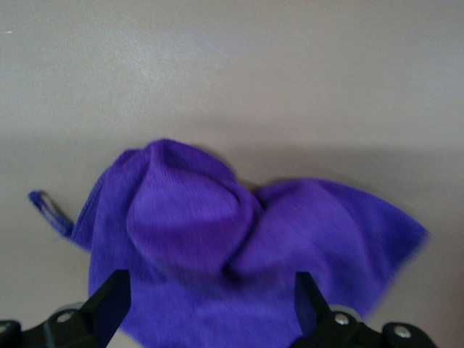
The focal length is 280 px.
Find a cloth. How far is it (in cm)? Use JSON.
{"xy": [213, 250], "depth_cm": 17.6}
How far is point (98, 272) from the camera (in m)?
0.20
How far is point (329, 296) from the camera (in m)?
0.18
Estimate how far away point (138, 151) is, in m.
0.18
